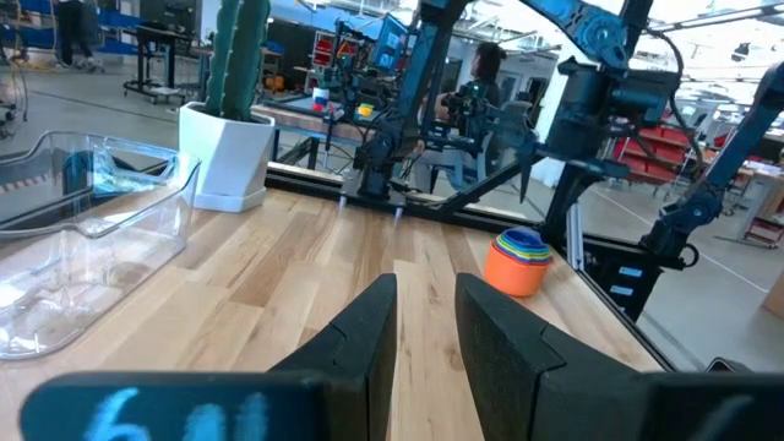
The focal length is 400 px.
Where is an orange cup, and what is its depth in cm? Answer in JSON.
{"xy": [516, 277], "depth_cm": 52.9}
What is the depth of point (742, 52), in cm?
406.9
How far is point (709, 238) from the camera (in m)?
5.16
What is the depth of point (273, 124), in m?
0.61
